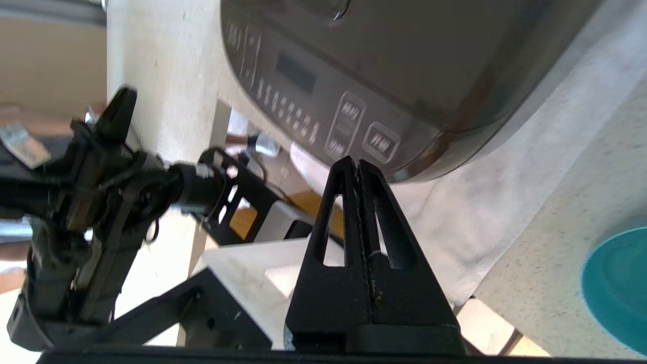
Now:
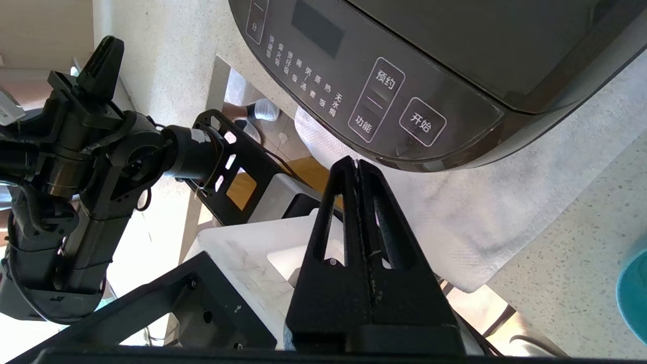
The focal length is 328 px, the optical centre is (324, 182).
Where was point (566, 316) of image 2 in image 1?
[549, 320]
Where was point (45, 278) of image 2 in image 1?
[59, 310]
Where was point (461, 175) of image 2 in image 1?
[440, 192]
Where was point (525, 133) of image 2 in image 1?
[461, 146]
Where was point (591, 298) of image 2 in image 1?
[567, 300]
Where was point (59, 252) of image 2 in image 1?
[72, 285]
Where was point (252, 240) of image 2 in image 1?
[251, 258]
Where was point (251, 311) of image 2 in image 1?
[249, 317]
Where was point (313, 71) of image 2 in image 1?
[295, 106]
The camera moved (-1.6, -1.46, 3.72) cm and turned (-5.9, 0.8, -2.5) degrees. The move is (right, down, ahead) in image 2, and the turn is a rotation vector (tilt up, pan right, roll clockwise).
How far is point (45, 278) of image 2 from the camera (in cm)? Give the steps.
Match in image 1: (59, 310)
Lens distortion: small
With the camera's turn undone = (59, 310) rotated by (5.9, -0.8, 2.5) degrees = (56, 262)
Shift in y = 262 - 278 = -16 px
Pixels from centre = 262 - 182 = 80 px
Depth = (focal length * move down - pixels from centre * move ahead) / shift = (328 * (-1.46) - 80 * 3.72) / (-16) = (-478.88 - 297.6) / (-16) = -776.48 / (-16) = 48.5 cm
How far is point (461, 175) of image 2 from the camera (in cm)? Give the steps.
Match in image 1: (440, 192)
Lens distortion: small
With the camera's turn undone = (440, 192) rotated by (5.9, -0.8, 2.5) degrees = (435, 163)
Shift in x = 435 - 461 = -26 px
Pixels from centre = 435 - 324 = 111 px
Depth = (focal length * move right - pixels from centre * move ahead) / shift = (328 * (-1.6) - 111 * 3.72) / (-26) = (-524.8 - 412.92) / (-26) = -937.72 / (-26) = 36.1 cm
